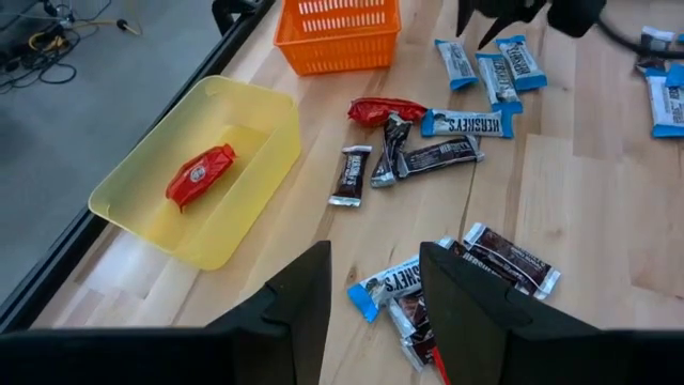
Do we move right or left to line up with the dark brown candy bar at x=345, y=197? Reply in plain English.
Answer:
Relative to the gripper, the dark brown candy bar at x=345, y=197 is on the left.
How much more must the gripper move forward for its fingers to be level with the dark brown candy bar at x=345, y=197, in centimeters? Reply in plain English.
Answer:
In the gripper's forward direction, the gap from the tips to the dark brown candy bar at x=345, y=197 measures 22.4 cm.
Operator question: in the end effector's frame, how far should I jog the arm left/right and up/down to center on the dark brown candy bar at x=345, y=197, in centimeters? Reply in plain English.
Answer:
In the tool frame, pointing the fingers straight at the dark brown candy bar at x=345, y=197 calls for a shift of 1.0 cm left and 6.2 cm down.
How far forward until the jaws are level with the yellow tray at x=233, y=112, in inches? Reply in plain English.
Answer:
Looking down the gripper's axis, the fingertips are behind the yellow tray at x=233, y=112 by 12.6 in.
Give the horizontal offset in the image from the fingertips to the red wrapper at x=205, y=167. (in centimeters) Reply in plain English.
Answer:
The off-center distance of the red wrapper at x=205, y=167 from the gripper centerline is 15.9 cm left.
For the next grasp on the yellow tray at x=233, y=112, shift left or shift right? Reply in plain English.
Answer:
Compared with the jaws, the yellow tray at x=233, y=112 is off to the left.
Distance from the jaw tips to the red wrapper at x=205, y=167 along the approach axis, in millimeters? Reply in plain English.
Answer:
In the pointing direction, the distance still to close between the jaws and the red wrapper at x=205, y=167 is 259 mm.
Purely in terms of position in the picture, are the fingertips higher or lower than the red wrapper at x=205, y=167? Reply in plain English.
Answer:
The fingertips are lower in the picture.
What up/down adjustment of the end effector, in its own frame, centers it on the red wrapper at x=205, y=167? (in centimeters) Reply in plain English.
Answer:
The TCP, moving up or down in gripper coordinates to center on the red wrapper at x=205, y=167, needs to go 4.2 cm down.
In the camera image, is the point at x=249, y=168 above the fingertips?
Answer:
Yes.
